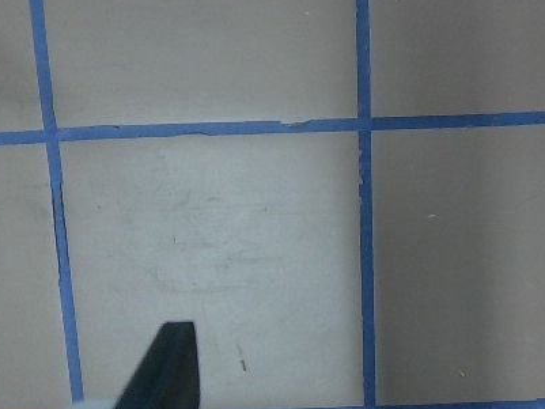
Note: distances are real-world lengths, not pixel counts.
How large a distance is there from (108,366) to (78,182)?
0.152 m

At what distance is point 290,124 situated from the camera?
48.5 cm

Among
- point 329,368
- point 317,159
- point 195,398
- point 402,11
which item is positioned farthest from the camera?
point 329,368

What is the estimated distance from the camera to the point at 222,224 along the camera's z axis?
506 mm

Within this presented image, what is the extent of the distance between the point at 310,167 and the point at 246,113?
0.064 meters

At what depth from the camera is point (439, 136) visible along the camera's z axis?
47.5cm

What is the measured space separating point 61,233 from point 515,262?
14.11 inches

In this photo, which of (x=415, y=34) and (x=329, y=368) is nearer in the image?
(x=415, y=34)

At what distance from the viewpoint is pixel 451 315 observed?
1.652 ft

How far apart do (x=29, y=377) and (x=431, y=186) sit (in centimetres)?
36.1

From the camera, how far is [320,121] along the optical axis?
0.482 m

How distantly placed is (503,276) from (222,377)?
0.242m

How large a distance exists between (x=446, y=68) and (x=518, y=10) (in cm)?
6.8

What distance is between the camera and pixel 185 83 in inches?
19.14

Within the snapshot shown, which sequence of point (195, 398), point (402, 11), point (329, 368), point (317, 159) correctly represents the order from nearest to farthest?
1. point (195, 398)
2. point (402, 11)
3. point (317, 159)
4. point (329, 368)

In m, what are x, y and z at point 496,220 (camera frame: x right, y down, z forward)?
(0.175, 0.013, 0.484)

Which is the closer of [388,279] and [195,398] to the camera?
[195,398]

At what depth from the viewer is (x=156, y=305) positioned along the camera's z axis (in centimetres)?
52.6

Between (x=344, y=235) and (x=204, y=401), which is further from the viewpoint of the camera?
(x=204, y=401)

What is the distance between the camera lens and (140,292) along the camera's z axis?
52.5 cm

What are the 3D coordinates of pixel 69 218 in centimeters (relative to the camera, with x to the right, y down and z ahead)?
(-15.7, 1.0, 51.7)

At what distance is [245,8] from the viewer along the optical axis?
1.542 feet

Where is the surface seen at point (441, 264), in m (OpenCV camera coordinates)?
(0.133, 0.048, 0.495)
